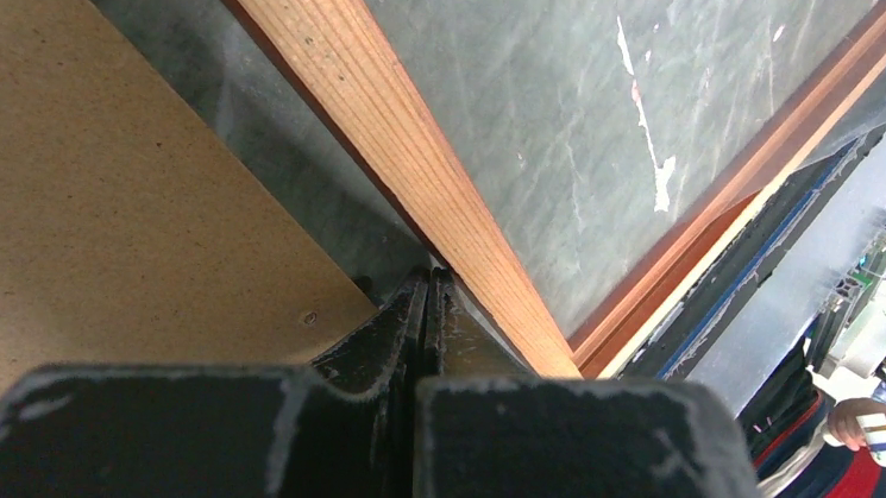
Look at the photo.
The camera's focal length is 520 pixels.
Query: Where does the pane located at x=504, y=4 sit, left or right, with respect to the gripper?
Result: Right.
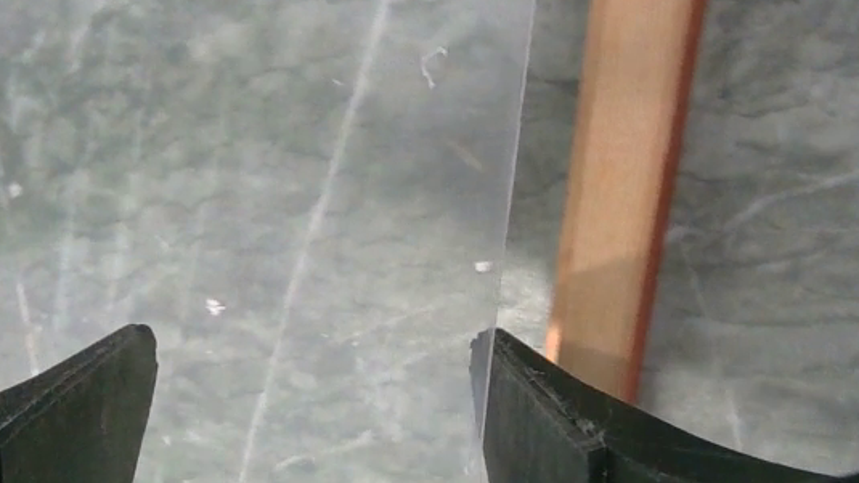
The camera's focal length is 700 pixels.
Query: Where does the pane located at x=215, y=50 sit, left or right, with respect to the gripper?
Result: Left.
